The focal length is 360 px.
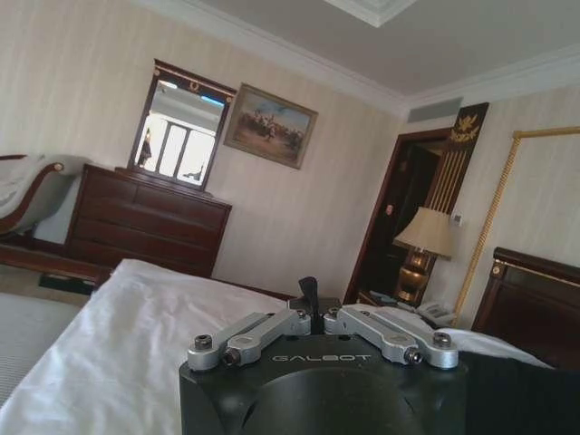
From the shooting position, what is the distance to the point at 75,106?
9.869 feet

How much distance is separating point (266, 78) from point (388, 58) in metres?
1.125

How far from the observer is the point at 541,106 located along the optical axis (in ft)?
7.669

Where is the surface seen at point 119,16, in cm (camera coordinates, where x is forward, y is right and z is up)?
(299.9, -146.2, 174.5)

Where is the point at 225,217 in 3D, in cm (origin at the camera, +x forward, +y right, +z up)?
(303.3, -56.4, 4.1)

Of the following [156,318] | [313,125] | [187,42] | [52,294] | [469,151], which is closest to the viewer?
[156,318]

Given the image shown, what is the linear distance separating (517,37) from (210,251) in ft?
8.787

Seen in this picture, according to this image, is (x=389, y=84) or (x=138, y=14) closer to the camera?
(x=138, y=14)

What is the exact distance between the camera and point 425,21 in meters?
2.381

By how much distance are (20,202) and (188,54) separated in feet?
5.991

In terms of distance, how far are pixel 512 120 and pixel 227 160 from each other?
7.794ft

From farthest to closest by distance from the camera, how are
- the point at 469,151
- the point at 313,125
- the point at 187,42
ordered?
the point at 313,125 > the point at 187,42 > the point at 469,151

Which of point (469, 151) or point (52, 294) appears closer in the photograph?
point (52, 294)

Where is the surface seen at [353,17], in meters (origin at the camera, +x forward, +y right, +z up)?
(2.592, 0.452, 1.497)

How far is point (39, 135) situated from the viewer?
2965 mm

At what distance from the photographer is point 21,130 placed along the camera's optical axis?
2924 mm

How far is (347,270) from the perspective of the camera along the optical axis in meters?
3.978

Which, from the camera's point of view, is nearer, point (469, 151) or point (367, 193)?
point (469, 151)

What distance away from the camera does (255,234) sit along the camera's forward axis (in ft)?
11.880

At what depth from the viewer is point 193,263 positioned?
301.4cm

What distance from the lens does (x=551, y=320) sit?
1.928 m

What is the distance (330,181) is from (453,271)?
159.0cm

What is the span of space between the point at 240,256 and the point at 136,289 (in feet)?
7.755
